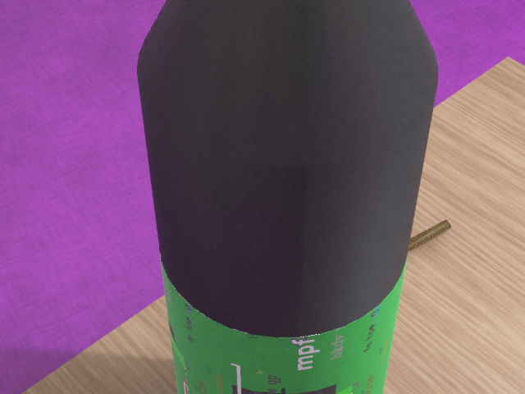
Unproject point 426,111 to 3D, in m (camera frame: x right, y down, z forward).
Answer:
(0.045, -0.024, 0.254)

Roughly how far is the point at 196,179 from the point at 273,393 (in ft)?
0.33

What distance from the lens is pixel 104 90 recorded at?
0.62 metres

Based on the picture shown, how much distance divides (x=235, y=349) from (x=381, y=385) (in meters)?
0.08

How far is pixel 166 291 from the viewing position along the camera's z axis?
0.33 meters

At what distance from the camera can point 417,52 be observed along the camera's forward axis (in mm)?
251

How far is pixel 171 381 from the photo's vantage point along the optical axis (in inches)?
18.24

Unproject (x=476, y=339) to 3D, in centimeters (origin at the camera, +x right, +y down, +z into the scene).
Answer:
(11.2, 7.5, 48.0)

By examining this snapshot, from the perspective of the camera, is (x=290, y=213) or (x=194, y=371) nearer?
(x=290, y=213)

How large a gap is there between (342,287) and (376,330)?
0.04m

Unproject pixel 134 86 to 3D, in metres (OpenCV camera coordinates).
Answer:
(-0.087, -0.075, 0.624)

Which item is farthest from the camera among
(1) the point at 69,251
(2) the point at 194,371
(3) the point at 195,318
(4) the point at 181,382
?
(1) the point at 69,251

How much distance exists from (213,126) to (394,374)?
0.26 meters

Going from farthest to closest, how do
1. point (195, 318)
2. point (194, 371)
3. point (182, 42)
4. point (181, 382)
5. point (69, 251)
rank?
point (69, 251) > point (181, 382) > point (194, 371) > point (195, 318) > point (182, 42)

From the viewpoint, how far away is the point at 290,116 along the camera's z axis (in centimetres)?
23.5

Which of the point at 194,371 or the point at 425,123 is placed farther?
the point at 194,371

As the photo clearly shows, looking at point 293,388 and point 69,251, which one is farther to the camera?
point 69,251

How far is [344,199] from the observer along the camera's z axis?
0.827ft

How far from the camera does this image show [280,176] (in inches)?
9.51

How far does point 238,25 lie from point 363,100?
0.04 m

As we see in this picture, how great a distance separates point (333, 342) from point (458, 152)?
302 mm

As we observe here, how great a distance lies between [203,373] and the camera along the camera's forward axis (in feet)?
1.08

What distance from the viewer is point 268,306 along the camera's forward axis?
11.16 inches
